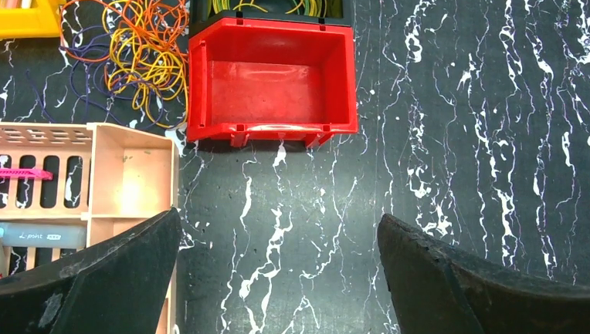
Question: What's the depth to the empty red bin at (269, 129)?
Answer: 0.336m.

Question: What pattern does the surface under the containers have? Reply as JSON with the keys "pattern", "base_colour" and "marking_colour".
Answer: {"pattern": "marble-like veins", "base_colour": "dark grey", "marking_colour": "white"}

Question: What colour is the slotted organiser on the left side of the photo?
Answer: Pale peach

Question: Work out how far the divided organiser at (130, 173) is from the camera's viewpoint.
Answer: 0.370m.

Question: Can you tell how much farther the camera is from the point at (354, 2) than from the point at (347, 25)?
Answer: 0.101m.

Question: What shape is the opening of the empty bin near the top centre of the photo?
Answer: It is roughly rectangular.

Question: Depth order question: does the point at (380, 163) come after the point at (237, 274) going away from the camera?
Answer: Yes.

